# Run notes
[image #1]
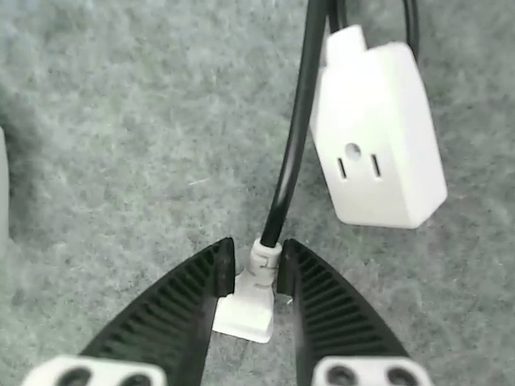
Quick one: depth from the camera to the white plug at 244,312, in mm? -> 131 mm
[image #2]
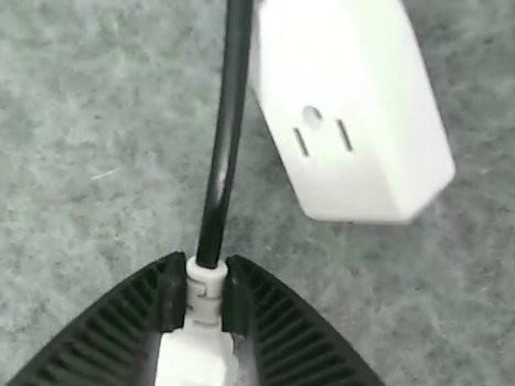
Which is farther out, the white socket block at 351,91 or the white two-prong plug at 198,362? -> The white two-prong plug
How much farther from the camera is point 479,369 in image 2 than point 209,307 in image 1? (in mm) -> 43 mm
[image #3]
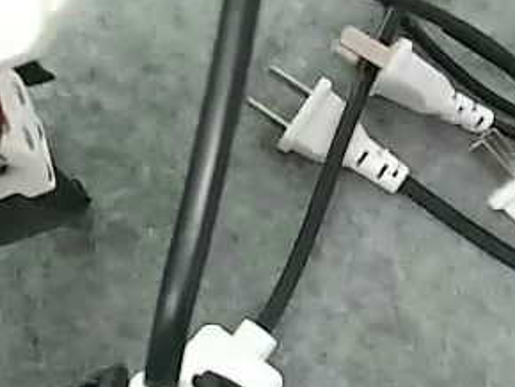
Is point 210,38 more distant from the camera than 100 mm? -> Yes
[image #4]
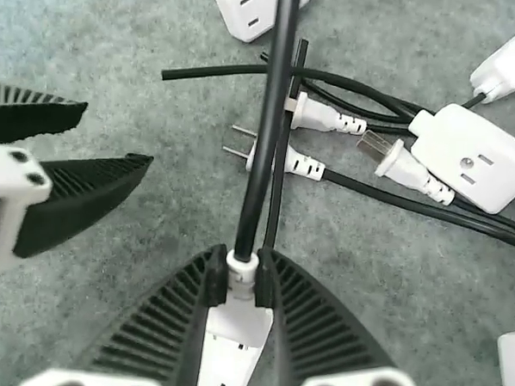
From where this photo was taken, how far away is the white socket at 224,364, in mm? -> 166 mm
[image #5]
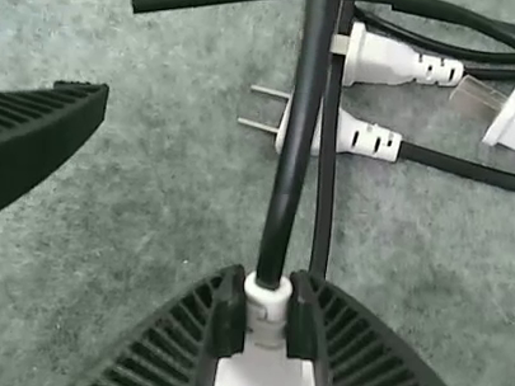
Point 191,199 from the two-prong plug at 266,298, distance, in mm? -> 67 mm
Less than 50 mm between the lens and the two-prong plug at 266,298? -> No
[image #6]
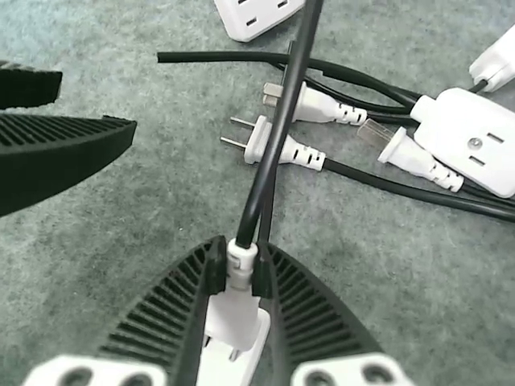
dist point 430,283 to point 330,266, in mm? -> 41 mm
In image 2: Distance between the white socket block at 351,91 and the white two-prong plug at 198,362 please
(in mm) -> 79 mm
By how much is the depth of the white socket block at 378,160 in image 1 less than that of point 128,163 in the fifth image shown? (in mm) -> 85 mm
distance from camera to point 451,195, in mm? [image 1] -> 135 mm
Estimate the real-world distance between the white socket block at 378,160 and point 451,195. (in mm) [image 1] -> 46 mm
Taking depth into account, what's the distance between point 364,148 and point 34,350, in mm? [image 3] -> 111 mm
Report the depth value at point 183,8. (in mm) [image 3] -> 251 mm
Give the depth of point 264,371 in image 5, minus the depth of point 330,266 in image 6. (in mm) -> -26 mm
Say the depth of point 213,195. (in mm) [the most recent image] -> 171 mm
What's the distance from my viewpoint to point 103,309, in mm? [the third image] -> 225 mm
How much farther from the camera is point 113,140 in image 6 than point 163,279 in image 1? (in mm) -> 32 mm
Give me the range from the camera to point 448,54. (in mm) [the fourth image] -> 206 mm
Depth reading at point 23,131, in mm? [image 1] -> 127 mm
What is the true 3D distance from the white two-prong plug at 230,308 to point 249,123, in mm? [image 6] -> 91 mm
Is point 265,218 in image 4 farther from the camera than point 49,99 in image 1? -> Yes
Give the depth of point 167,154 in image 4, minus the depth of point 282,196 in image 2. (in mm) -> 73 mm
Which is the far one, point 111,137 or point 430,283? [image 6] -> Point 430,283
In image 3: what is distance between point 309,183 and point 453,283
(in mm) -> 51 mm
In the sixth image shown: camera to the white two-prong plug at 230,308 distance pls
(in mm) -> 130 mm
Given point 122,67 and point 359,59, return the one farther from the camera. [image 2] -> Point 122,67
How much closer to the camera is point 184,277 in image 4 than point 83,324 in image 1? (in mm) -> 36 mm
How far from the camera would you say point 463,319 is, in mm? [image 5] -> 162 mm
